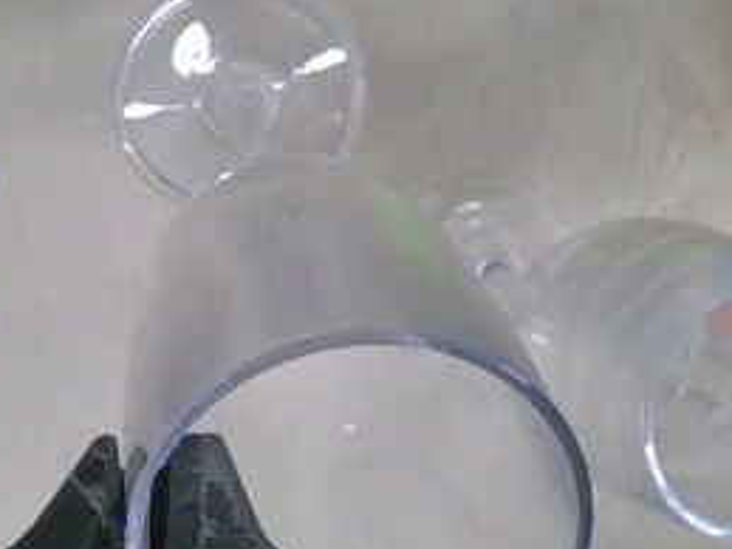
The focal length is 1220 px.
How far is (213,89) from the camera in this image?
40.0cm

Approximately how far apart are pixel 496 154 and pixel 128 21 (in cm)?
13.5

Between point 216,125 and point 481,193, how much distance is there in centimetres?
9.8

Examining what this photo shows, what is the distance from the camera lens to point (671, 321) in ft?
0.855

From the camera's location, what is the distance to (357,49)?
41.2 cm

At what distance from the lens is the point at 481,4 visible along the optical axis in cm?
42.1

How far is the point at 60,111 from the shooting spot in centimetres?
39.1

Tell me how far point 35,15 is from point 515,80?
16.5 centimetres

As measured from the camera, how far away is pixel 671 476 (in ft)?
0.863

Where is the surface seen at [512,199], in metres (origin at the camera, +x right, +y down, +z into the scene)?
(0.050, -0.027, 0.436)

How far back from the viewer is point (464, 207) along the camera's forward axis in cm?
43.3

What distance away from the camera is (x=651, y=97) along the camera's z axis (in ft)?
1.453

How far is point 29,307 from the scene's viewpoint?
0.399 meters

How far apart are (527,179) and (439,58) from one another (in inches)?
2.11

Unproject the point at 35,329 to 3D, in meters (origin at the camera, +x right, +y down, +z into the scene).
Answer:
(-0.112, 0.019, 0.401)

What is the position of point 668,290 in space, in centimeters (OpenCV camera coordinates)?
(6.4, 0.3, 26.8)
